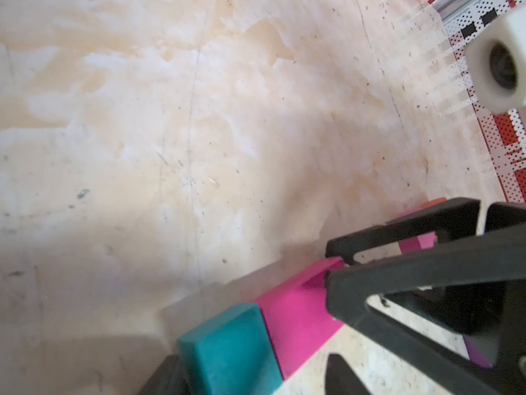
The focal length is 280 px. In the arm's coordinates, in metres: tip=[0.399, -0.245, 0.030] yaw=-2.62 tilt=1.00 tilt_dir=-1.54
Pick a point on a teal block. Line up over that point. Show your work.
Teal block: pixel (227, 366)
Spot straight below the gripper: (244, 368)
Error right in the picture ≈ -0.008 m
Error up in the picture ≈ 0.001 m
Picture right, in the arm's axes = (cos(yaw), sin(yaw)) = (cos(-2.62), sin(-2.62)) = (-0.867, -0.498)
Picture up, in the arm's axes = (-sin(yaw), cos(yaw)) = (0.498, -0.867)
Move = error right * picture right + error up * picture up = -0.008 * (-0.867, -0.498) + 0.001 * (0.498, -0.867) = (0.007, 0.003) m
Target = tip + move = (0.399, -0.245) + (0.007, 0.003) = (0.406, -0.242) m
Distance to move = sqrt(0.007^2 + 0.003^2) = 0.008 m
Lined up already (within 0.02 m)? 0.008 < 0.02, so yes
